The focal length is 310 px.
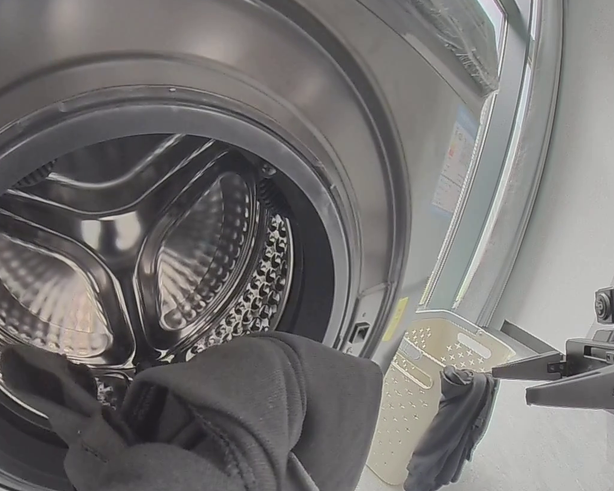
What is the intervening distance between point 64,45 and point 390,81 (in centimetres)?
20.4

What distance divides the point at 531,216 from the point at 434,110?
6.954ft

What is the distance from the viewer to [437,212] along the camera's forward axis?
323 mm

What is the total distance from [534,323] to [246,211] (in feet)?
7.253

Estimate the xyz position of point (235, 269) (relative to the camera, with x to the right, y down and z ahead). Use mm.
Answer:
(-128, 43, 553)

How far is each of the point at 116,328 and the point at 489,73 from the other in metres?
0.614

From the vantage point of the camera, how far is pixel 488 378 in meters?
0.553

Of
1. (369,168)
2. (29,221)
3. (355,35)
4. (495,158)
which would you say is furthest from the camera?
(495,158)

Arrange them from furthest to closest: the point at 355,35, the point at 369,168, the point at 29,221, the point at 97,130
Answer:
the point at 29,221 → the point at 369,168 → the point at 355,35 → the point at 97,130

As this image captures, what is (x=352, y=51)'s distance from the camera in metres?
0.189

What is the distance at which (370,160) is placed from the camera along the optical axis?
23.9cm

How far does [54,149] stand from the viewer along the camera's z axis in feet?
0.349

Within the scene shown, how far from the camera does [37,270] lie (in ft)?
1.077

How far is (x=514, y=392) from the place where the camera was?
1.294 m

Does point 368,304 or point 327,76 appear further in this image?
point 368,304

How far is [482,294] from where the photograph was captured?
1.921 meters

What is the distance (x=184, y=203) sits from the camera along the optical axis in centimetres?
44.3

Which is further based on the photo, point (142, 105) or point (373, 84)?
point (373, 84)

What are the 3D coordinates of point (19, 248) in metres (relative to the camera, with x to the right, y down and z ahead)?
(-0.378, -0.008, 0.306)

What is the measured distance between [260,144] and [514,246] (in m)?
2.172

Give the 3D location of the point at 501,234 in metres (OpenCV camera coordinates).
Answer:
(1.227, -0.092, 1.843)

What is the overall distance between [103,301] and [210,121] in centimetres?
39.2

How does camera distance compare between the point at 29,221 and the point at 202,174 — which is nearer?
the point at 29,221
